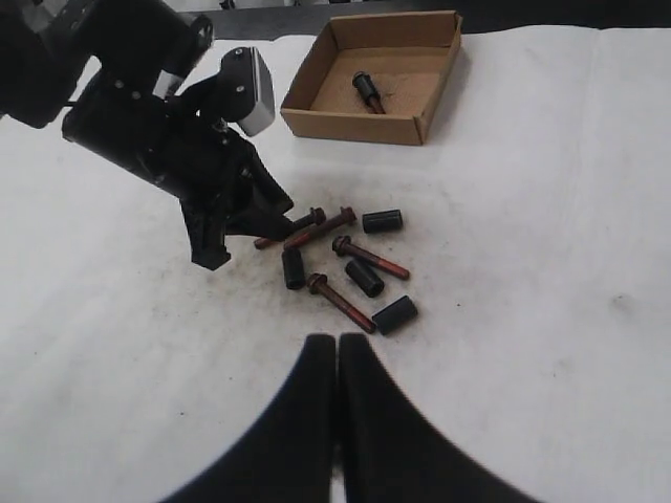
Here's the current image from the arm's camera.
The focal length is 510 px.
I'd like the distance from the camera to pixel x=599, y=228. Report lengths in centimetres. 40.3 cm
Between pixel x=401, y=414 and pixel x=204, y=197, what's closest to the camera? pixel x=401, y=414
How far from the camera would you say pixel x=291, y=269 is in centimetres? 45.4 cm
What's the distance from my viewpoint to pixel x=255, y=133 in centimetres? 35.5 cm
So how far is pixel x=255, y=133 from pixel x=599, y=228 in centimetres? 27.4 cm
How long would a straight line from pixel x=204, y=197 to pixel x=291, y=269 be in centimetres? 11.5 cm
Checking: how far is pixel x=233, y=410 from my camera right now in centimetres? 41.3 cm
So how far away from us is pixel x=641, y=255 in this picture in centimetres? 38.2 cm
